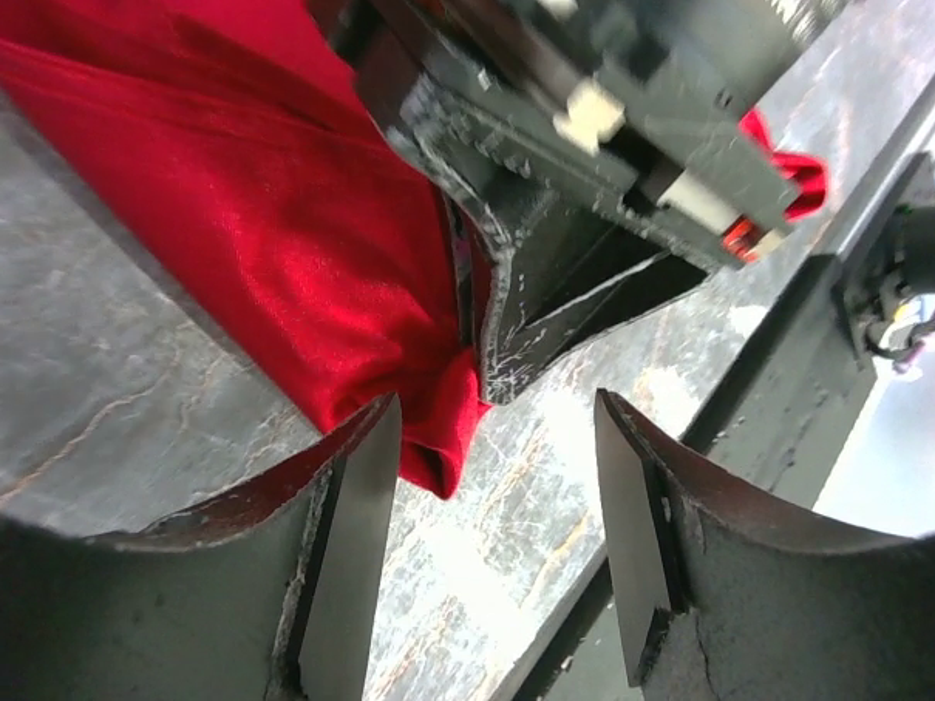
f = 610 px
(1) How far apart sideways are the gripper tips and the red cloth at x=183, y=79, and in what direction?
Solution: From here, 7.4 cm to the left.
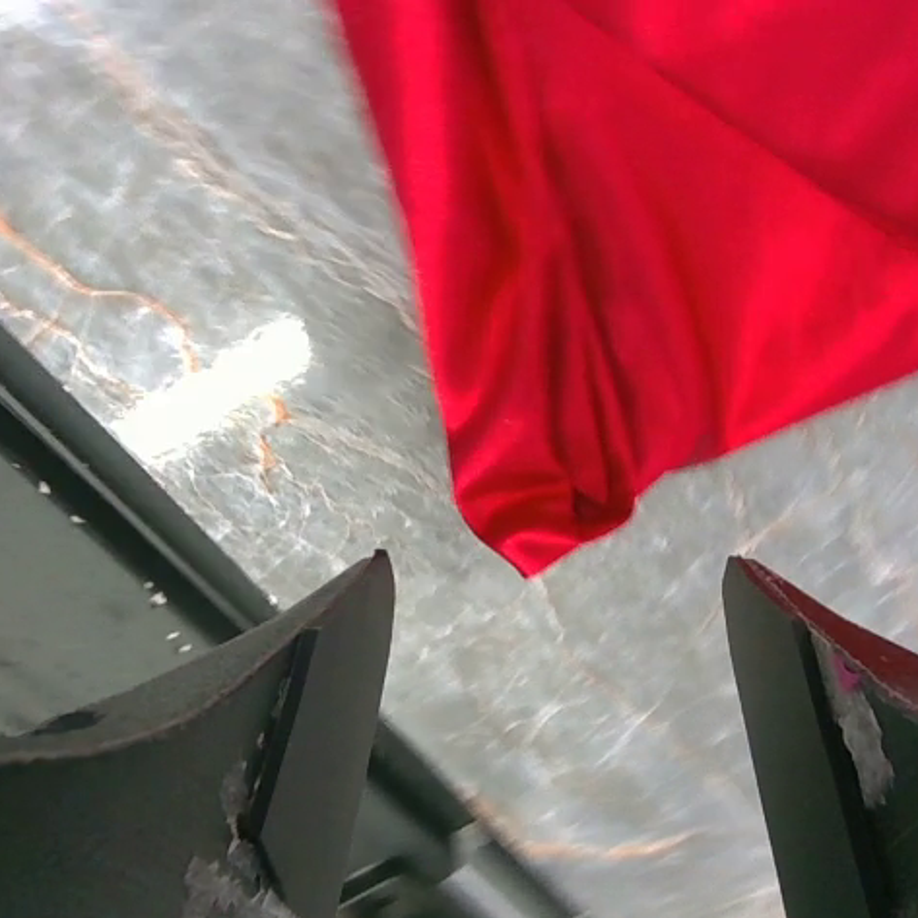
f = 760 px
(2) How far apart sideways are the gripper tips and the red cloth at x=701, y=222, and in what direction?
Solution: From here, 3.9 cm to the right.
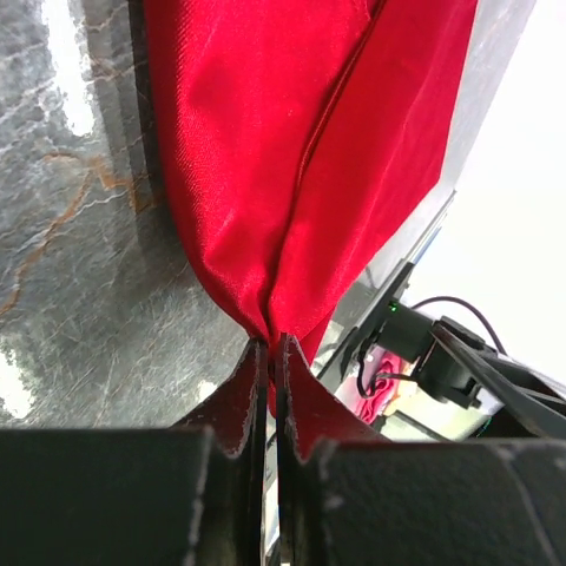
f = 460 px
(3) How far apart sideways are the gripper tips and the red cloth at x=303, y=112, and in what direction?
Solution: From here, 1.1 cm to the right.
